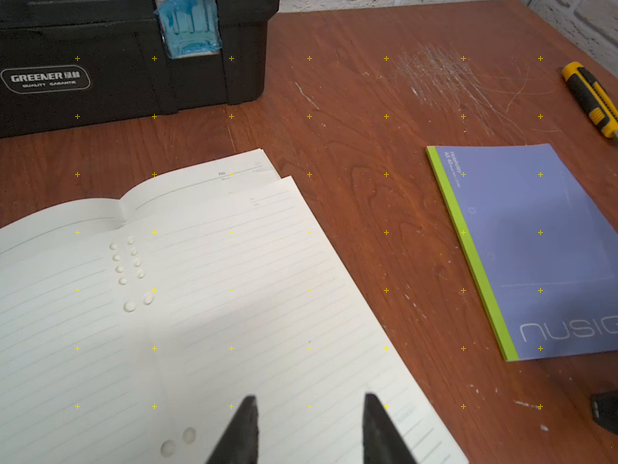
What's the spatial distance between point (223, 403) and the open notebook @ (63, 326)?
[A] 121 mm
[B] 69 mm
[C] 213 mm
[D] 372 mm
A
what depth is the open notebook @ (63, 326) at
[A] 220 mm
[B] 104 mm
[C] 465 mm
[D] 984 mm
A
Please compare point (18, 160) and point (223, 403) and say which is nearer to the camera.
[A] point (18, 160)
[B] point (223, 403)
B
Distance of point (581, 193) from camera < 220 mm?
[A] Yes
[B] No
B
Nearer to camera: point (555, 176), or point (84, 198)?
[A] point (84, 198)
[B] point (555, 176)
A
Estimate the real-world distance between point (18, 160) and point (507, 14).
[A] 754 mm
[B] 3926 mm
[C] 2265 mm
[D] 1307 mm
A
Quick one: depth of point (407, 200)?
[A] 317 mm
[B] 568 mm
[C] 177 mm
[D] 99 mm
A
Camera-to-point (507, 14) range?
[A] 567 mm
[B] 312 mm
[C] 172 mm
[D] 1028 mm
A
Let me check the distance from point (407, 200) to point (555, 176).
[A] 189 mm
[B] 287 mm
A
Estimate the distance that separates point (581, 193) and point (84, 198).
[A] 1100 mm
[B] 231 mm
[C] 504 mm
C
